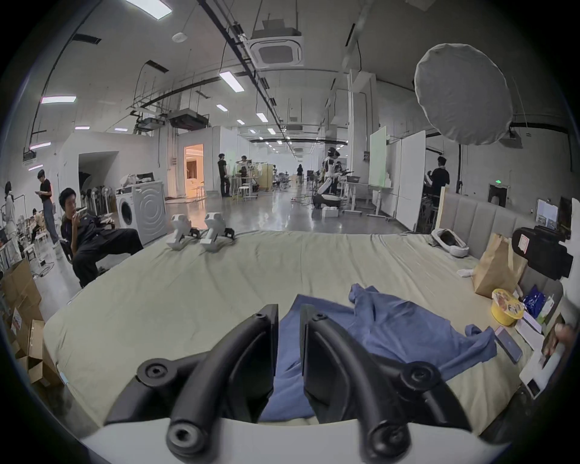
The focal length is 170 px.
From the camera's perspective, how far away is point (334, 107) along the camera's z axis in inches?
221.70

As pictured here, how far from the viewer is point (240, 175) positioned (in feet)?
19.752

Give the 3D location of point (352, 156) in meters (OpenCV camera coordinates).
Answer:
(2.143, -2.645, 5.309)

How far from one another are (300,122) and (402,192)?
19.283ft

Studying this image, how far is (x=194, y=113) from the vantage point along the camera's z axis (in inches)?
188.14

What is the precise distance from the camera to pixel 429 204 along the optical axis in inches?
119.61

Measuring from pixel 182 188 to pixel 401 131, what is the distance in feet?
31.296

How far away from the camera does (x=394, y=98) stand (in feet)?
15.279

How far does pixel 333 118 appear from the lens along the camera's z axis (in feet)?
19.824

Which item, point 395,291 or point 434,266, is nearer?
point 395,291

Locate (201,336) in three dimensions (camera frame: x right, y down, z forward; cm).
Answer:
(-21.1, 24.7, 32.5)

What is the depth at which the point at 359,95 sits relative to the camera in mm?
4556

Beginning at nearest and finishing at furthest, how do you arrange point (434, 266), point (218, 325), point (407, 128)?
point (218, 325), point (434, 266), point (407, 128)

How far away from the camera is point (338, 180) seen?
13.355 ft

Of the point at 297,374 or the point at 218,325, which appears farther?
the point at 218,325

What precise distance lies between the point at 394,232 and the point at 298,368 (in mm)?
3069

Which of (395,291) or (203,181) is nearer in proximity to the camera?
(395,291)

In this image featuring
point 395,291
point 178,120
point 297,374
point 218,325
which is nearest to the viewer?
point 297,374

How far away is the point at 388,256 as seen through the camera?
73.7cm

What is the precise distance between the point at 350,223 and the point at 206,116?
280.20 inches

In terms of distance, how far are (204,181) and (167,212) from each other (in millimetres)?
2787

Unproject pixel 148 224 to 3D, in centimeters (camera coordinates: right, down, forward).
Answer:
(-197.9, -12.1, 187.9)

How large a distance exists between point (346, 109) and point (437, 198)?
507.5cm
